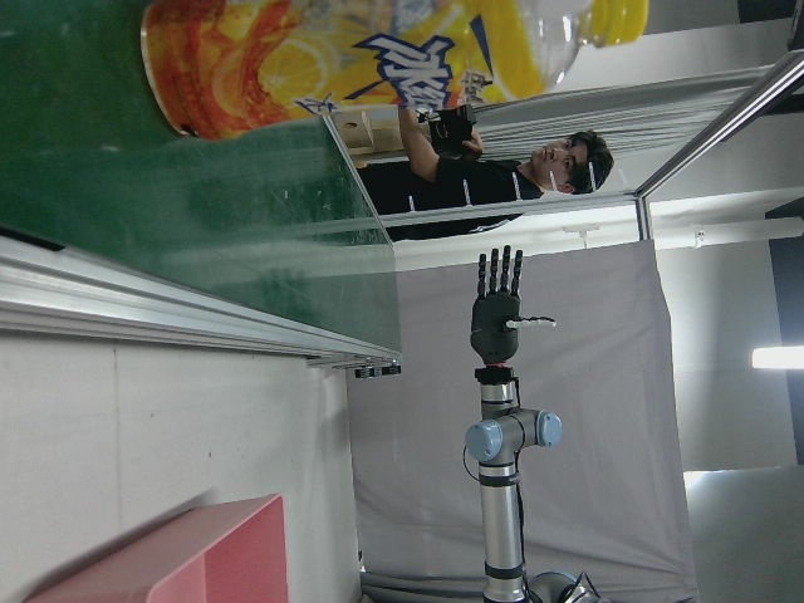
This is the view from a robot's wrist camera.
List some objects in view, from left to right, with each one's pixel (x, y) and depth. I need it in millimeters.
1. yellow plastic bottle: [216, 69], 248 mm
2. pink plastic bin: [230, 552], 705 mm
3. gray curtain: [607, 503], 1625 mm

